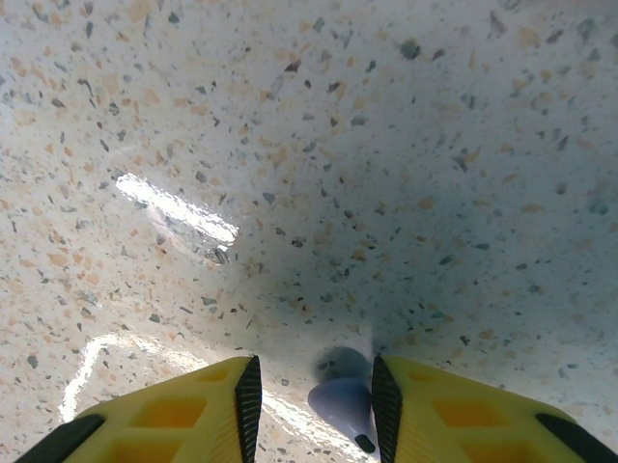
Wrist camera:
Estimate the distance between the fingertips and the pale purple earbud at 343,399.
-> 0.9 cm
